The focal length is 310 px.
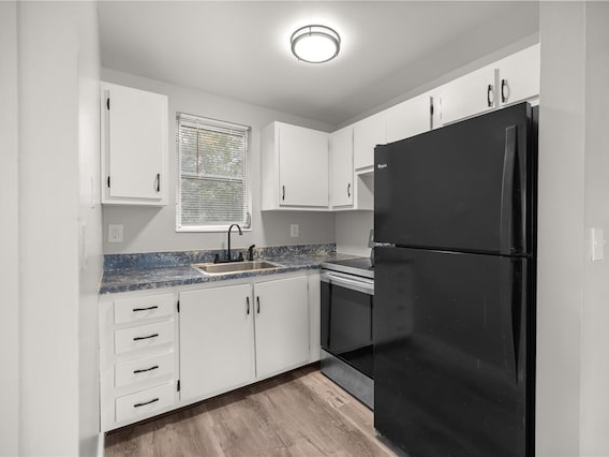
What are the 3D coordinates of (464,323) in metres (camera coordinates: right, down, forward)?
(0.67, 0.40, 1.27)

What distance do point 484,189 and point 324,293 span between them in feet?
5.42

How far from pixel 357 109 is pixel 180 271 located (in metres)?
2.25

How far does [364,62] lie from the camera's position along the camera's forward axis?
2.21 meters

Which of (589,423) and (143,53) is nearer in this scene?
(589,423)

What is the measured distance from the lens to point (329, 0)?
5.27 ft

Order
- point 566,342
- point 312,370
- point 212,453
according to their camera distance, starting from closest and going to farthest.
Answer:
point 566,342 < point 212,453 < point 312,370

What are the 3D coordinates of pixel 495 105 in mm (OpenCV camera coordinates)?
(1085, -695, 1708)

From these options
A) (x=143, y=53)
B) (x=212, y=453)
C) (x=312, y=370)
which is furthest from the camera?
(x=312, y=370)

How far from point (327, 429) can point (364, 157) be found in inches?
79.8

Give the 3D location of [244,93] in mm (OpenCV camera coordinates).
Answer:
(-517, -1186, 2772)

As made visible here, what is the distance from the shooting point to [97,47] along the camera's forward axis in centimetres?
167

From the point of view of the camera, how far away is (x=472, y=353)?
1245mm

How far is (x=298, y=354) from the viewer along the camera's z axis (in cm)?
253

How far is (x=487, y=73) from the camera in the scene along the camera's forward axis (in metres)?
1.73

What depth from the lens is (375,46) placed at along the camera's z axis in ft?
6.56

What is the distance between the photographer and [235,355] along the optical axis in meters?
2.23

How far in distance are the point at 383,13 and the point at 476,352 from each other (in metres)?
1.76

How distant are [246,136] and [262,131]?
16cm

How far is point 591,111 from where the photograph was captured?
0.99 m

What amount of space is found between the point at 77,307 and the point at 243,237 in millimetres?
2390

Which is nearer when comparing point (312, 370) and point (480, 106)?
point (480, 106)

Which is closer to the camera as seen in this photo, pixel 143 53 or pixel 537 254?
pixel 537 254
